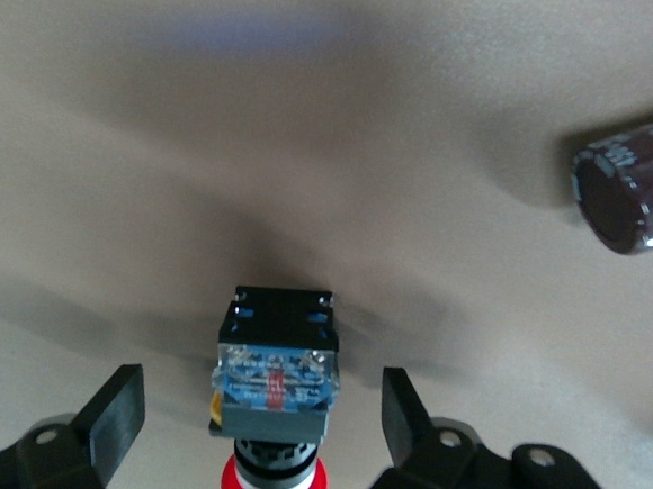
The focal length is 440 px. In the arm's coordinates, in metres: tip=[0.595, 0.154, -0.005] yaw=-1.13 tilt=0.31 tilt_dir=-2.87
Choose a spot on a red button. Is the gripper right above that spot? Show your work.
Red button: pixel (269, 382)
Going straight down, the gripper lands at: (266, 379)
Gap right in the image ≈ 0.004 m
Gap up in the image ≈ 0.027 m
Image right, in the arm's axes = (cos(yaw), sin(yaw)) = (cos(-1.13), sin(-1.13)) = (0.427, -0.904)
Image up, in the arm's axes = (-sin(yaw), cos(yaw)) = (0.904, 0.427)
Move = gap right × image right + gap up × image up = 0.004 × (0.427, -0.904) + 0.027 × (0.904, 0.427) = (0.026, 0.008) m
New position = tip + move = (0.595, 0.154) + (0.026, 0.008) = (0.621, 0.162) m
Distance to move = √(0.026² + 0.008²) = 0.027 m
Lined up (within 0.02 m)? 0.027 ≥ 0.02, so no
